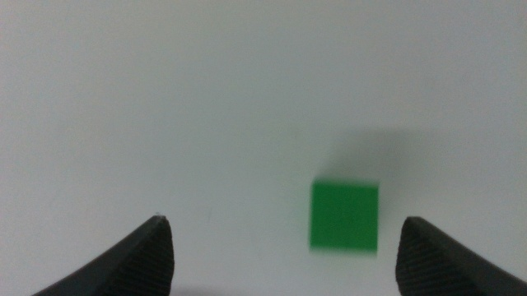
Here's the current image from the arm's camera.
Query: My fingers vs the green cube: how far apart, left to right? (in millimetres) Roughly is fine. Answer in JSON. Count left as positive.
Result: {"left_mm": -53}
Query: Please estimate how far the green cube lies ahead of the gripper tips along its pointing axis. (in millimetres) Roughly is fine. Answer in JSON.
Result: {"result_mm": 141}
